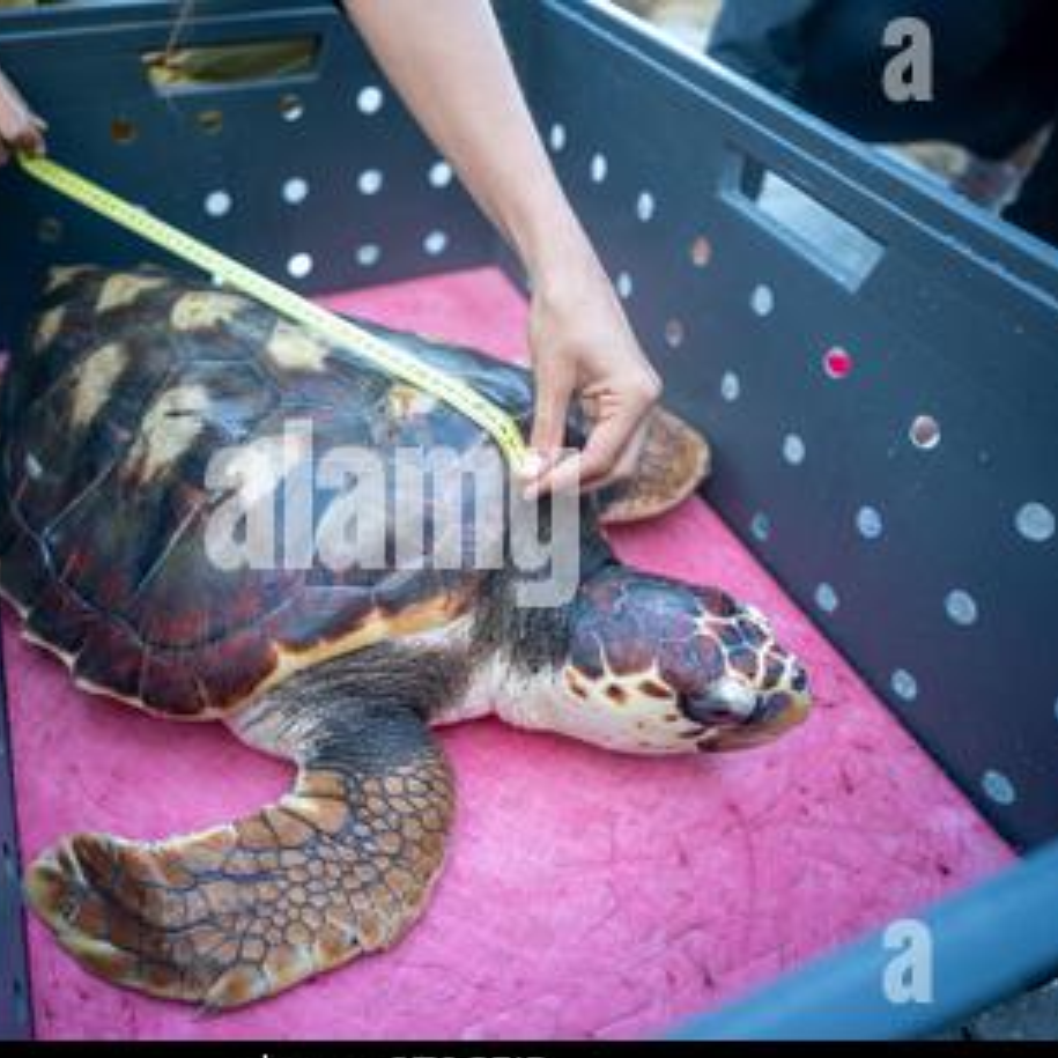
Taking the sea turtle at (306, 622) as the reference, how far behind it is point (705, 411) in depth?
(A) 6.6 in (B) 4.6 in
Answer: (A) 6.6 in
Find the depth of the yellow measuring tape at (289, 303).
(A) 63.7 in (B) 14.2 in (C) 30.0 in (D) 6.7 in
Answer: (C) 30.0 in
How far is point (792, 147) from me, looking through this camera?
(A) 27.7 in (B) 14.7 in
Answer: (A) 27.7 in
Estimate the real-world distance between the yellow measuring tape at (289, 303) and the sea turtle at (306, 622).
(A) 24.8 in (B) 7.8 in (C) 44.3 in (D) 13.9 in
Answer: (B) 7.8 in
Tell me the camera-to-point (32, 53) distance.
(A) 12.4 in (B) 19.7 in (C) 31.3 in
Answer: (C) 31.3 in
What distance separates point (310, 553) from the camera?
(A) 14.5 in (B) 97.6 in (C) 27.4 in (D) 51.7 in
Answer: (C) 27.4 in
